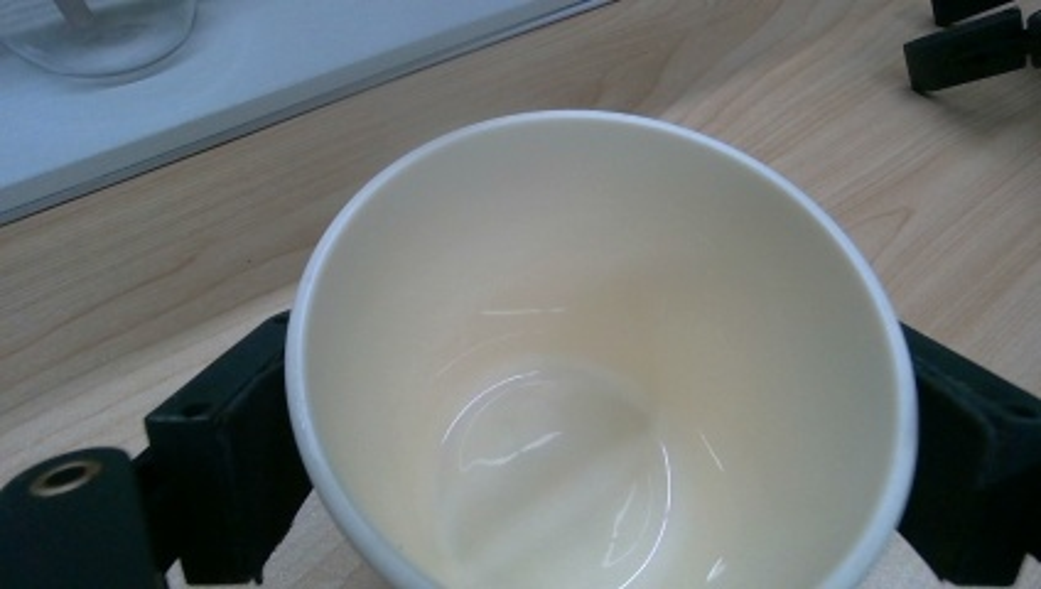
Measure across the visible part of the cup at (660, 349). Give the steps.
Physical size ≈ 7.9 cm
Opposite edges: (288, 349), (907, 349)
Size in pixels = 907 - 288 = 619 px
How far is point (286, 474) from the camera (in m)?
0.074
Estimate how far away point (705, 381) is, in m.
0.100
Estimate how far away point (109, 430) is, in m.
0.151
